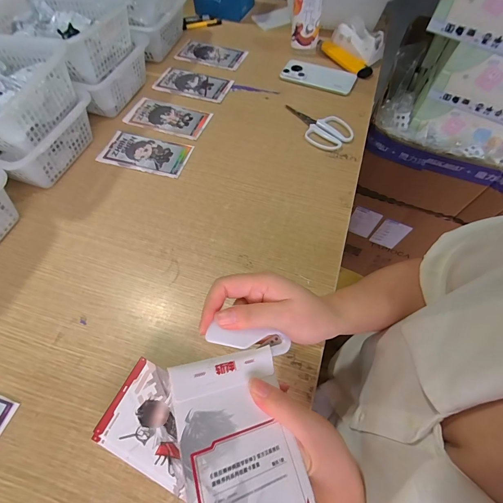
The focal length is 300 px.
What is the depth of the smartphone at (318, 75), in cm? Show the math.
Edges: (283, 68), (354, 85)
Physical size parallel to the image plane ≈ 15.9 cm
Apparent size = √((354 - 283)² + (85 - 68)²) = 73 px
Depth = focal length · physical size / apparent size = 300 · 15.9 / 73 = 65.3 cm
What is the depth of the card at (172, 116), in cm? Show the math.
Edges: (131, 109), (205, 127)
Physical size parallel to the image plane ≈ 15.5 cm
Apparent size = √((205 - 131)² + (127 - 109)²) = 76 px
Depth = focal length · physical size / apparent size = 300 · 15.5 / 76 = 61.2 cm
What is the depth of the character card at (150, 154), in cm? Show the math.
Edges: (105, 146), (186, 163)
Physical size parallel to the image plane ≈ 15.3 cm
Apparent size = √((186 - 105)² + (163 - 146)²) = 83 px
Depth = focal length · physical size / apparent size = 300 · 15.3 / 83 = 55.3 cm
